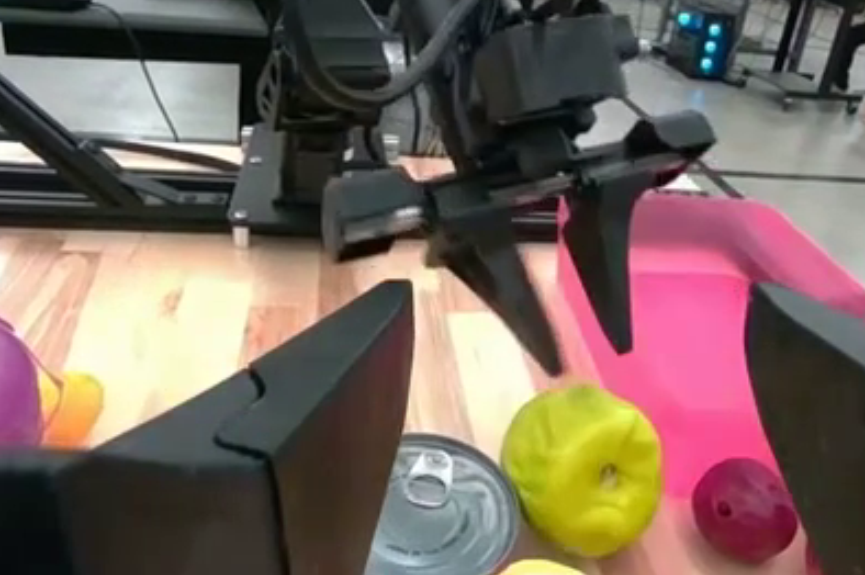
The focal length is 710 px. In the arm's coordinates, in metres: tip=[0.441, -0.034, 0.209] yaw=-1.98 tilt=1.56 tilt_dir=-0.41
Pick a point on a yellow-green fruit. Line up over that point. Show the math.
Yellow-green fruit: at (578, 464)
Spot straight below the gripper: below the picture
Offset right in the picture ≈ 0.039 m
Offset up in the picture ≈ 0.148 m
Picture right, in the arm's axes = (cos(yaw), sin(yaw)) = (cos(-1.98), sin(-1.98)) = (-0.398, -0.917)
Picture up, in the arm's axes = (-sin(yaw), cos(yaw)) = (0.917, -0.398)
Move = offset right * picture right + offset up * picture up = 0.039 * (-0.398, -0.917) + 0.148 * (0.917, -0.398) = (0.120, -0.095) m
New position = tip + move = (0.441, -0.034) + (0.120, -0.095) = (0.561, -0.129) m
Distance to move = sqrt(0.120^2 + (-0.095)^2) = 0.153 m
Lined up before moving (within 0.02 m)? 0.153 >= 0.02, so no
